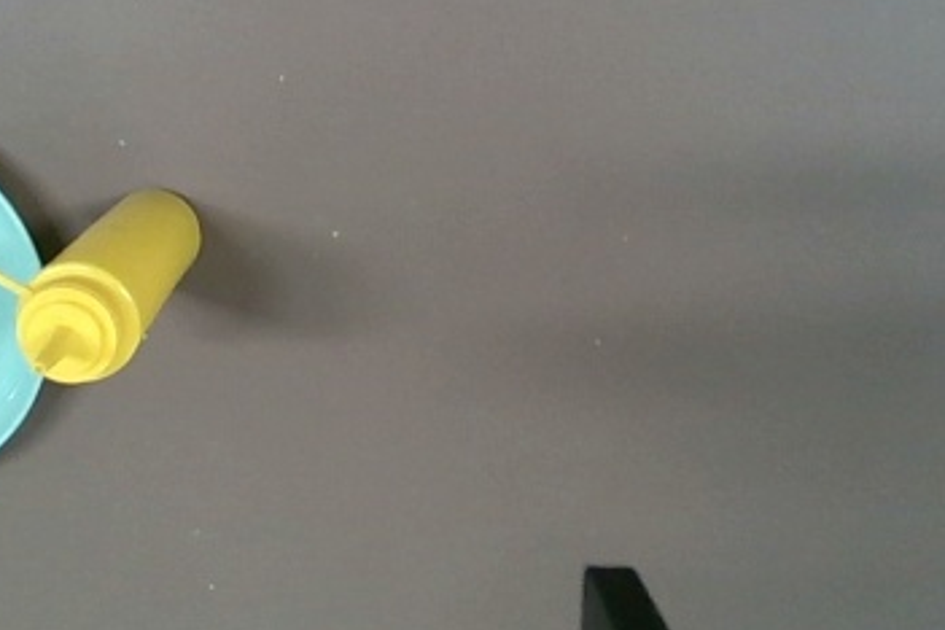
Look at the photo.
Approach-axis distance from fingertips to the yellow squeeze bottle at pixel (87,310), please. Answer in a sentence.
In the gripper's forward direction, the gap from the tips to the yellow squeeze bottle at pixel (87,310) measures 21.8 centimetres.
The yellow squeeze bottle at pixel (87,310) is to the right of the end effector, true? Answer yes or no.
No
